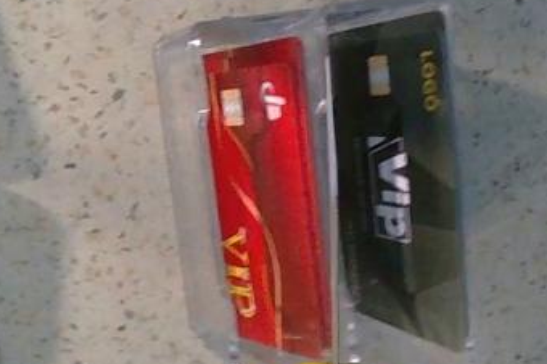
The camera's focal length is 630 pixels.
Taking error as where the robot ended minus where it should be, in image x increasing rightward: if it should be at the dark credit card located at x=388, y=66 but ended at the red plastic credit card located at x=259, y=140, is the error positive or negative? negative
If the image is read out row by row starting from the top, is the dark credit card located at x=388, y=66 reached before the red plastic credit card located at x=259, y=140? yes
